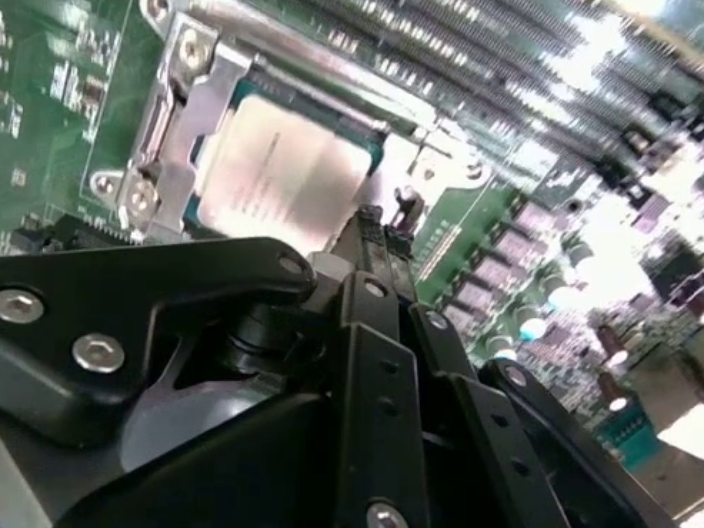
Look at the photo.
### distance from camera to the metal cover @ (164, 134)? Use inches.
6.1 inches

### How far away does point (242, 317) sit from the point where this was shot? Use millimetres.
105 millimetres

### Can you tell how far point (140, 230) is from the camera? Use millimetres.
172 millimetres

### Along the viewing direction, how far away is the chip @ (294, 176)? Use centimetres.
15.7 centimetres

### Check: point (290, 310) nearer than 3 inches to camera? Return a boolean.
false

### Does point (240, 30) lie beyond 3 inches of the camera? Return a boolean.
true

